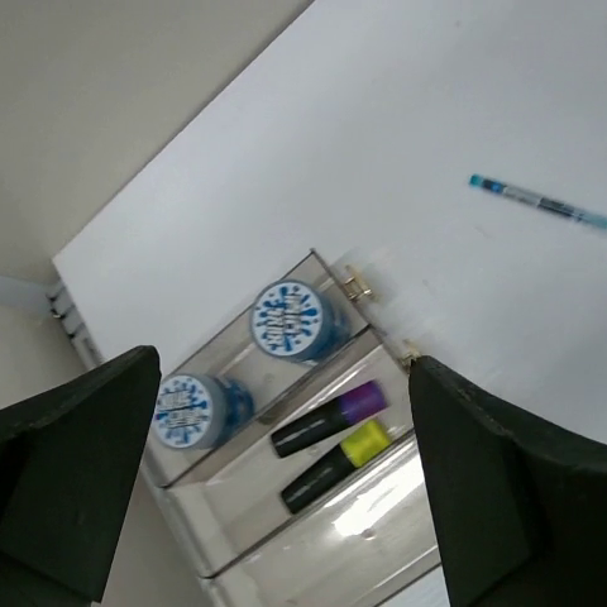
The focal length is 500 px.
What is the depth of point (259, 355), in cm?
46.8
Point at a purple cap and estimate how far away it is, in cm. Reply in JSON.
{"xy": [364, 401], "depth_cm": 40.7}
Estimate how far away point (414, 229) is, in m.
0.439
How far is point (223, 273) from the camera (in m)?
0.501
